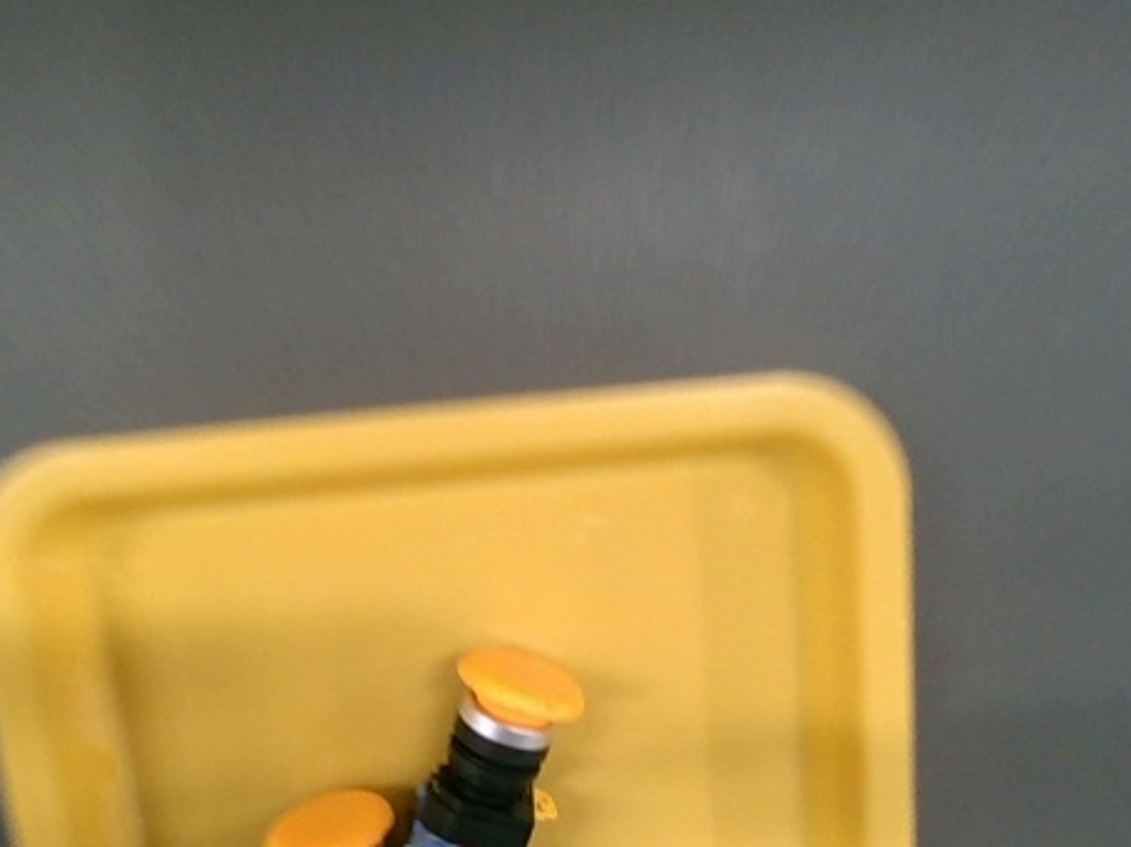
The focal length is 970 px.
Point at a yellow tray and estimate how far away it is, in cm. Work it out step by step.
Pixel: (219, 617)
Edges: (10, 833), (911, 749)
Size in the image = √((911 − 10)² + (833 − 749)²) = 905 px
Real size ≈ 26.8 cm
Distance from the camera = focal length × real size ÷ size in the image = 970 × 26.8 ÷ 905 = 28.7 cm
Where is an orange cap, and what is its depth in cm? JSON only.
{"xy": [329, 833], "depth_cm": 28.6}
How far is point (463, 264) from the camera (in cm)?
28.5
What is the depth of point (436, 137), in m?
0.278
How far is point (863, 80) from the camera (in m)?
0.277
